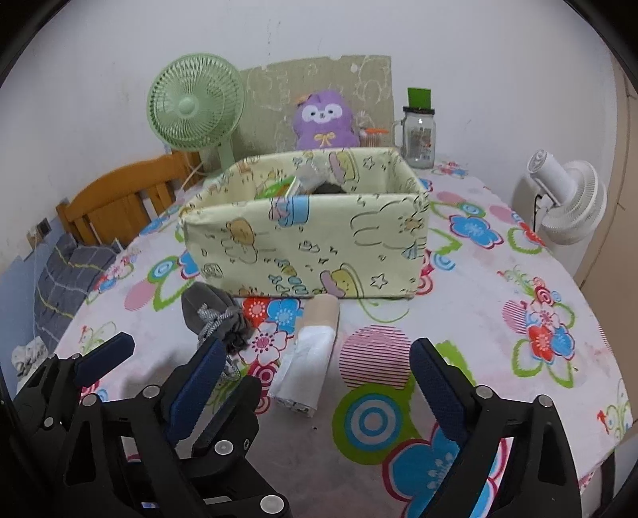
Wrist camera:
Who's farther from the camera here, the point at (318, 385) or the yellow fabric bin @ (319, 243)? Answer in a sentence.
Between the point at (318, 385) and the yellow fabric bin @ (319, 243), the one lying at greater depth is the yellow fabric bin @ (319, 243).
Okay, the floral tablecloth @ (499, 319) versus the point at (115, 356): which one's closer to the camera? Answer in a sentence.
Looking at the floral tablecloth @ (499, 319) and the point at (115, 356), the camera sits closer to the point at (115, 356).
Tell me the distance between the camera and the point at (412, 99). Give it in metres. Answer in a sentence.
Along the camera's viewing axis, the point at (412, 99) is 0.390 m out.
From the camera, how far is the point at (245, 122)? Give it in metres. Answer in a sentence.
From the look of it, the point at (245, 122) is 0.556 m from the camera.
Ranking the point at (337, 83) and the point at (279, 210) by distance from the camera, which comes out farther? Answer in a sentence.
Given the point at (337, 83) and the point at (279, 210), the farther one from the lens is the point at (337, 83).
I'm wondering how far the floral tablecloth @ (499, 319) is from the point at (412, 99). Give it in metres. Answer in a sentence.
A string stretched from the point at (412, 99) to the floral tablecloth @ (499, 319) would measure 0.460 m.
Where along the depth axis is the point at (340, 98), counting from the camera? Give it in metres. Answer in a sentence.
The scene depth at the point at (340, 98) is 0.479 m.
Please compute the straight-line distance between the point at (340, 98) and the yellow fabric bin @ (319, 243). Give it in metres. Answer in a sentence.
The estimated distance from the yellow fabric bin @ (319, 243) to the point at (340, 98) is 0.504 m.
